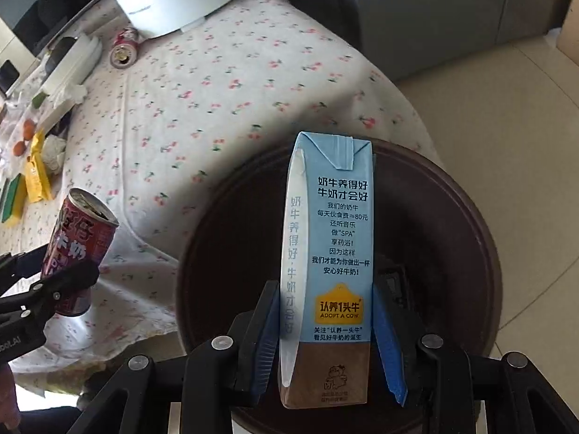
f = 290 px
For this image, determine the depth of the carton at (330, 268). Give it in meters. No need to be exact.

0.11 m

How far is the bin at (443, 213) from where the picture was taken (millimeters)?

231 mm

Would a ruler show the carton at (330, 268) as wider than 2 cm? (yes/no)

yes

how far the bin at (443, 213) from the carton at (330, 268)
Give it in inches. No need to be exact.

6 in

